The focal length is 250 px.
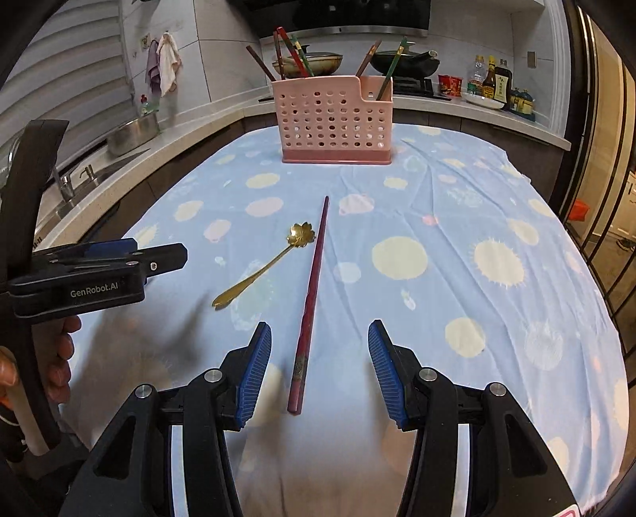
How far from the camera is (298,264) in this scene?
219 millimetres

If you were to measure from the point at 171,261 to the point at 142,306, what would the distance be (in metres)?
0.10

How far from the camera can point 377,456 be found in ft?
0.34

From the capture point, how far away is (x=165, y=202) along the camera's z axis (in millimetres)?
349

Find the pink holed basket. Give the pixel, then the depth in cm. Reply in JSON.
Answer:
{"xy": [333, 120], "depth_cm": 32.6}

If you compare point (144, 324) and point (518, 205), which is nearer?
point (144, 324)

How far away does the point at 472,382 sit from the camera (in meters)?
0.13

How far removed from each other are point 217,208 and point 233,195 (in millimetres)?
36

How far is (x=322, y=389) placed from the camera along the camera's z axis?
5.48 inches

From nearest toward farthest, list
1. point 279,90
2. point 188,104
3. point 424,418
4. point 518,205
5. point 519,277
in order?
point 424,418, point 519,277, point 518,205, point 279,90, point 188,104

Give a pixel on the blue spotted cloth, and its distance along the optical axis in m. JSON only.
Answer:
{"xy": [458, 222], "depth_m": 0.242}

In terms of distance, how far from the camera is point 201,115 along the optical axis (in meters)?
0.79

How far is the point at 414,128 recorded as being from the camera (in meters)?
0.49

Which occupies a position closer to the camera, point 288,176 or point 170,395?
point 170,395

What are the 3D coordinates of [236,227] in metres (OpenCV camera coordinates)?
(-0.095, -0.046, 0.269)

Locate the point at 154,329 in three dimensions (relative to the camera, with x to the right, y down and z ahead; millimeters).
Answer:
(-146, 54, 178)

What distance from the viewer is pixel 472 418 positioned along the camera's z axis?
0.06 meters

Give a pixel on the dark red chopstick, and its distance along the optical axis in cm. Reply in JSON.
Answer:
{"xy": [312, 294], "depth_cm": 19.2}

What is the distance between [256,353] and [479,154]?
0.55 m

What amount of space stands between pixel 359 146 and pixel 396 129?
0.23 metres

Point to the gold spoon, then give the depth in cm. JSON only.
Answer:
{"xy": [260, 269], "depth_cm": 21.8}
